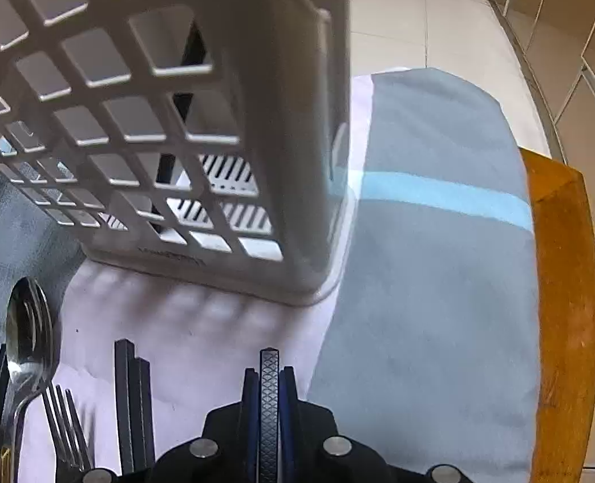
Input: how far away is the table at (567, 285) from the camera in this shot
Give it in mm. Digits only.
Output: 134
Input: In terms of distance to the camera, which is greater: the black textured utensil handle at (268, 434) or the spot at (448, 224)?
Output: spot at (448, 224)
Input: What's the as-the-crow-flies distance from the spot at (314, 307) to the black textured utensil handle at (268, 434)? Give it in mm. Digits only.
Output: 51
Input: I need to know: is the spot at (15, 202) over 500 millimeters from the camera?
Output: no
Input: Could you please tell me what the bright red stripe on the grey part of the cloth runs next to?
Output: The stripe on the grey part of the cloth is actually light blue, not red, and it runs next to the basket.
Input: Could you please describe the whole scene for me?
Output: A white plastic basket stands on a wooden table covered with a grey, pale and light blue cloth. A spoon, a fork and some slim black sticks lie in front of it, while a black gripper reaches in from the bottom edge. A tiled floor can be seen beyond the table.
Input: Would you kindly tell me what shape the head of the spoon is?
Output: The head of the spoon is oval.
